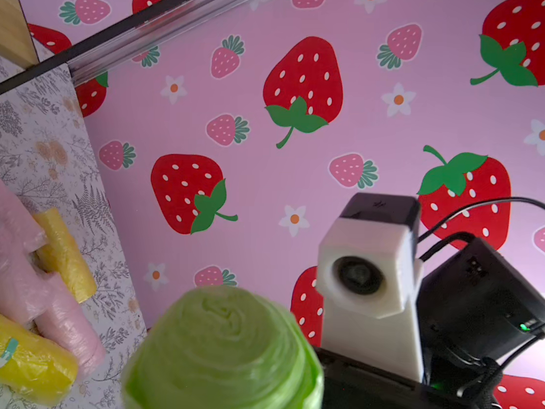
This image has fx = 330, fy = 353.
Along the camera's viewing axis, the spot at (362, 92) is 702 millimetres out.
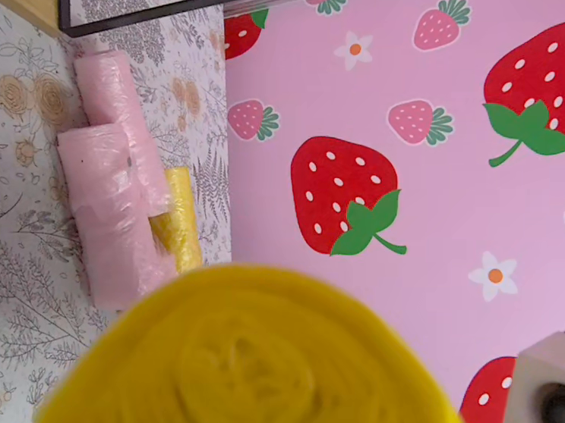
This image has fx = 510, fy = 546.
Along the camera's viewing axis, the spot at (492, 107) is 718 millimetres out.
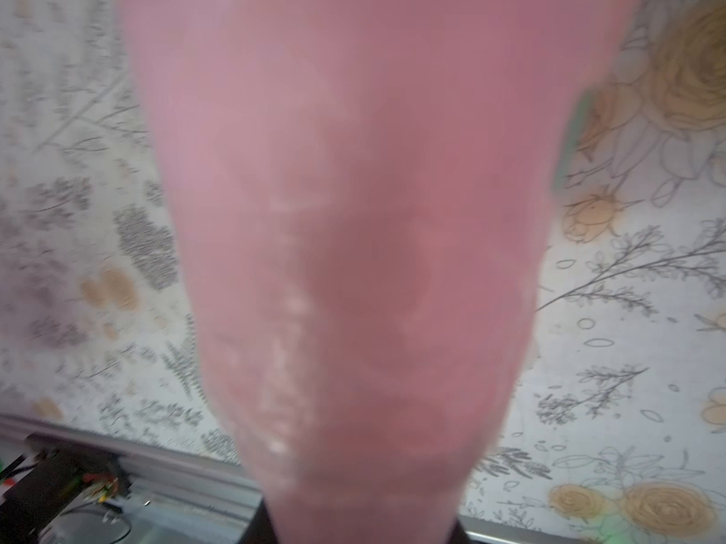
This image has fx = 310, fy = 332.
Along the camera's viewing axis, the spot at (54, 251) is 260 millimetres out.
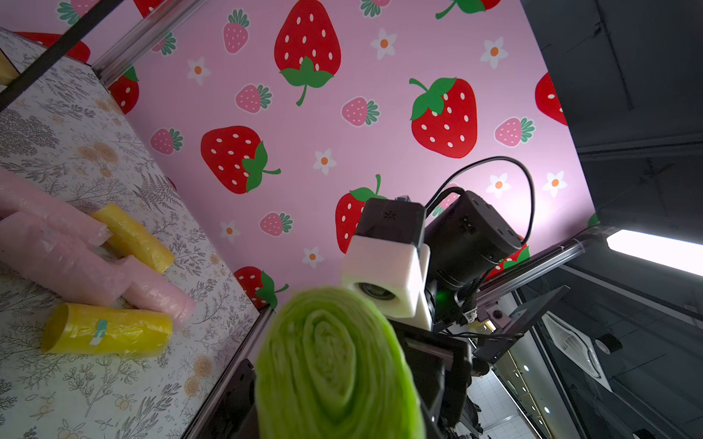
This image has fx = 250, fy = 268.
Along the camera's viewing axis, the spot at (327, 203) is 669 millimetres out.
